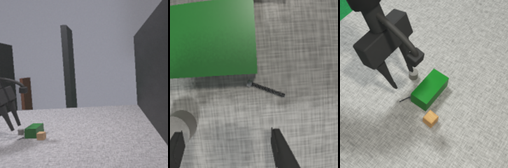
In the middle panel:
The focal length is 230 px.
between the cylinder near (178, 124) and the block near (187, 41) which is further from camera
the cylinder
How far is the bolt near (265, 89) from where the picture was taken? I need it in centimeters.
about 18.1 cm
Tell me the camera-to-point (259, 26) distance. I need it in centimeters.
about 18.0 cm
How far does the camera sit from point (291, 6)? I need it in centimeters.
about 17.8 cm
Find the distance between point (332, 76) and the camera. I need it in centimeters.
about 18.4 cm
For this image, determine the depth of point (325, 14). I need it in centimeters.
about 17.9 cm
